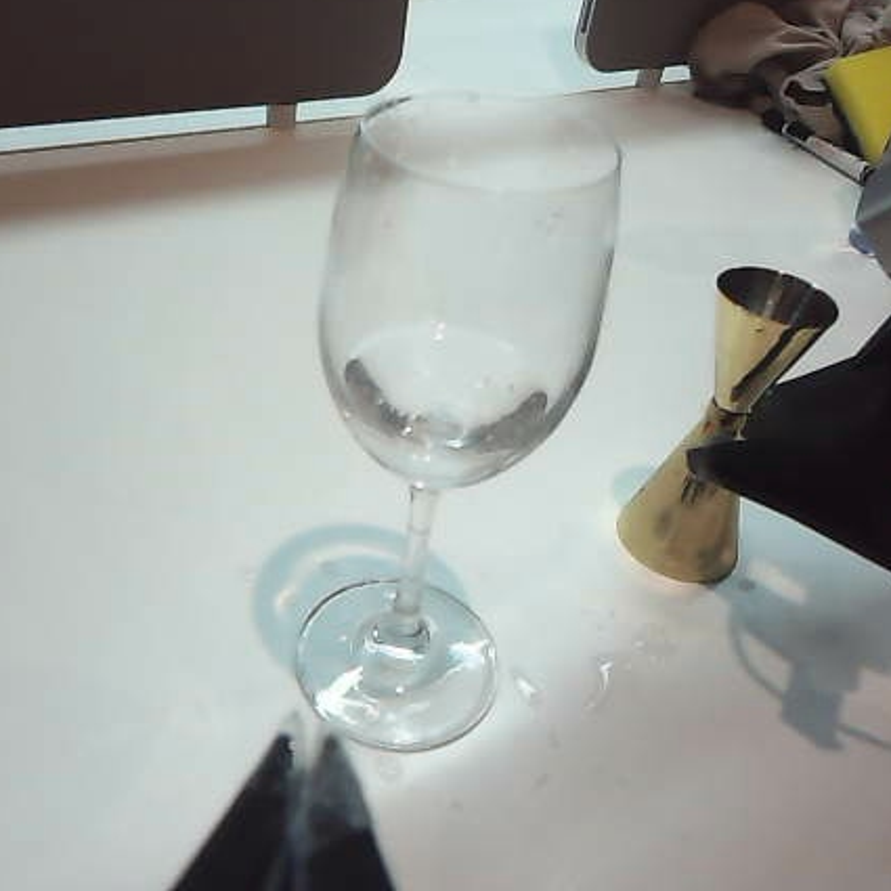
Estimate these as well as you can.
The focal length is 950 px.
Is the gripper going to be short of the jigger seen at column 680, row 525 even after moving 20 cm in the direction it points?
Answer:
Yep
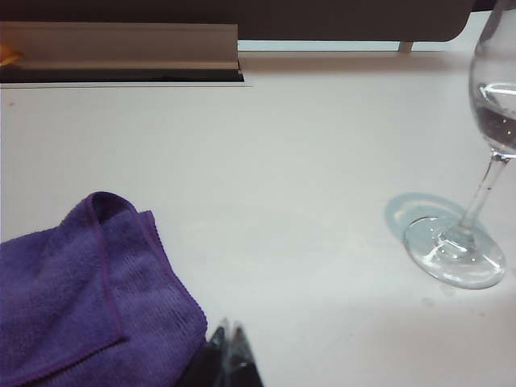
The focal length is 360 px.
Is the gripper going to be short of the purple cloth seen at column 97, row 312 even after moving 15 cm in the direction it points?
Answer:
Nope
